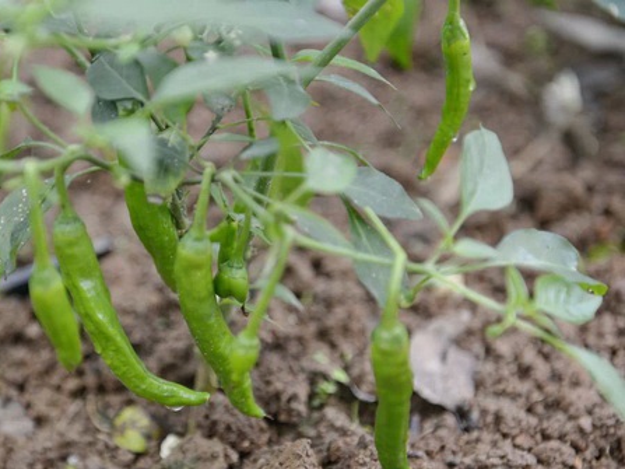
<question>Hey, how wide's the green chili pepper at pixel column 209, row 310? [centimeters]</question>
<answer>1.5 cm</answer>
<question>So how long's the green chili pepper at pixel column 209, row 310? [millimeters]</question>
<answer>102 mm</answer>
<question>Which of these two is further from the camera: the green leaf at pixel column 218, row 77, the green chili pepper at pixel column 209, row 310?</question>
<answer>the green chili pepper</answer>
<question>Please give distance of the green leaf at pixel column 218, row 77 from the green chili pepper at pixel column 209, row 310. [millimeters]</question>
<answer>124 mm</answer>
